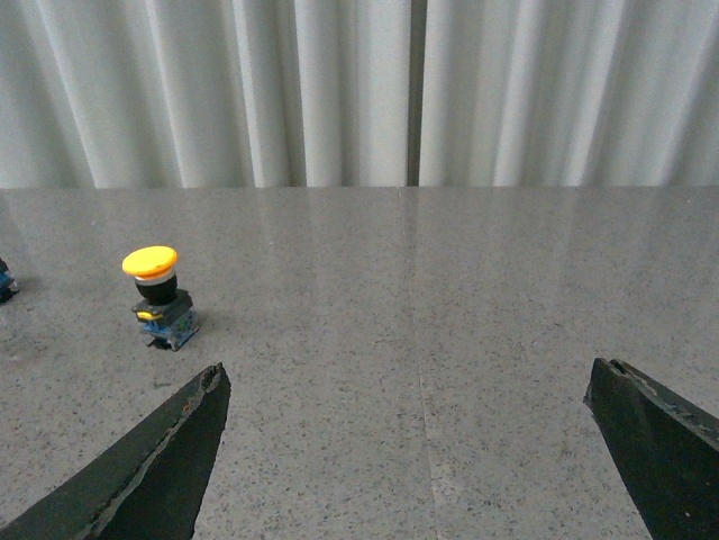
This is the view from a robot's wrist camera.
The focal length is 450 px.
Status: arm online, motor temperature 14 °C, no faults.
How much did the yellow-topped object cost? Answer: I can't tell its price from the photo.
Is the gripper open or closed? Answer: The gripper is open, with its two fingers spread wide apart.
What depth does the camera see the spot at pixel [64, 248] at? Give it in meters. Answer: 0.520
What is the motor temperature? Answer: The motor temperature is 14 °C.
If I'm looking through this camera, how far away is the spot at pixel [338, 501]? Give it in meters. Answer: 0.245
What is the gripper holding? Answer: The gripper isn't holding anything.
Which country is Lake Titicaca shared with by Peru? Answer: Bolivia
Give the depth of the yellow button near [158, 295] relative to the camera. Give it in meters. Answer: 0.332
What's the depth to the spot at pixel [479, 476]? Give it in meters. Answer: 0.257
